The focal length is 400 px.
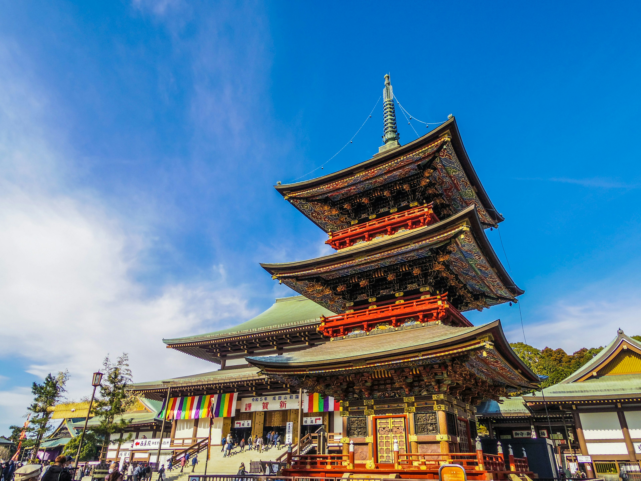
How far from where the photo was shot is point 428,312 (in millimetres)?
16766

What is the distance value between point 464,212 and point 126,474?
77.8 ft

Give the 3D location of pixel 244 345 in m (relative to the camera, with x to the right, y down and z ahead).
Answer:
(-5.81, 8.03, 30.62)

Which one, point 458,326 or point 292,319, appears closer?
point 458,326

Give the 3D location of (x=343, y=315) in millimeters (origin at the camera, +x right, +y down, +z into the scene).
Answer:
(1085, 3529, 18875)

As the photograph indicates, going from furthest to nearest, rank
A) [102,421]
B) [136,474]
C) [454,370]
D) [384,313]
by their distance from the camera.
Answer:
1. [102,421]
2. [136,474]
3. [384,313]
4. [454,370]

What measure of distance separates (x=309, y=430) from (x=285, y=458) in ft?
16.7

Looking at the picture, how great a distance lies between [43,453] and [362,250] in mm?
55609

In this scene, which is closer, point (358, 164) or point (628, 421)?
point (358, 164)

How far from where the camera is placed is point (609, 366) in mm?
27281

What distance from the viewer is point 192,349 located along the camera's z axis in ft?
104

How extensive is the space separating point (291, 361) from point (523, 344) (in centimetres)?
5700

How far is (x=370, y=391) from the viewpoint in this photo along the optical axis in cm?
1642

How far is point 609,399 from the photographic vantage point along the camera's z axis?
2319 cm

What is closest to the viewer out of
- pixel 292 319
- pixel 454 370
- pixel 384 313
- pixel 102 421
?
pixel 454 370

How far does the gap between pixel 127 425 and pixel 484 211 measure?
27653 mm

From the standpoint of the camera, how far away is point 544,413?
26391mm

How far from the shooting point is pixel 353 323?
18.5 m

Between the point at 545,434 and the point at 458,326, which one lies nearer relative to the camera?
the point at 458,326

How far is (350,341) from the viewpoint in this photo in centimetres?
1783

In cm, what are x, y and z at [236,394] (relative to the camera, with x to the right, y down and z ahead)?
(-587, 1068, 2797)

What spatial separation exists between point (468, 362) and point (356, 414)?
522cm

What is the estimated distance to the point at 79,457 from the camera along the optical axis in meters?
26.0
